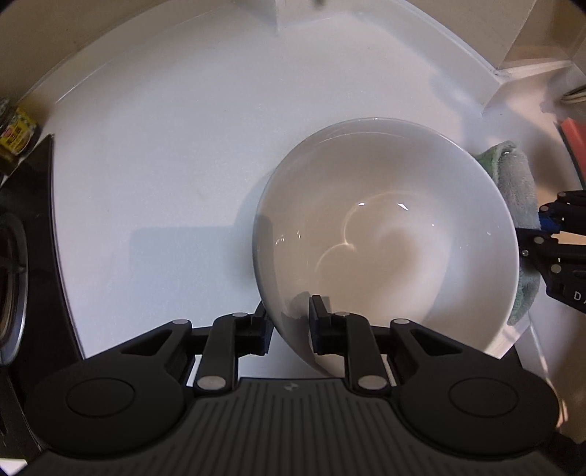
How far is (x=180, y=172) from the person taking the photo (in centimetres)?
26.0

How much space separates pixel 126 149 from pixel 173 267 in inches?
8.99

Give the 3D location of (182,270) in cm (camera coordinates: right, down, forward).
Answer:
(-11.5, 2.7, 22.7)

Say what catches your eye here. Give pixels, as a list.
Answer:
- bowl [385, 234]

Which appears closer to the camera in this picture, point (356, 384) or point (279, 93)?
point (356, 384)

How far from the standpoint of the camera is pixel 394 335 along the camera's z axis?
0.246ft

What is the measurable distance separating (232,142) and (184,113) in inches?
4.75

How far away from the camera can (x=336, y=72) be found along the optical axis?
0.304 meters

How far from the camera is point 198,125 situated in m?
0.280

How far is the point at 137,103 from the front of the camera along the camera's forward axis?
30.6 centimetres

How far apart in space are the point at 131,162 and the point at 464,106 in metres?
0.575

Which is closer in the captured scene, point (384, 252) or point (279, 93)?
point (384, 252)

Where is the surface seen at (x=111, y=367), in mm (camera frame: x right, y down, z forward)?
(-54, 37, 46)

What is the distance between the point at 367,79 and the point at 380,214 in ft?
0.960

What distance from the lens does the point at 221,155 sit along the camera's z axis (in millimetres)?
263

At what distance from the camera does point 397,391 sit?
0.150 feet

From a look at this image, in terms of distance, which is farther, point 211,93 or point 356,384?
point 211,93

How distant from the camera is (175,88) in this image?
0.311 meters
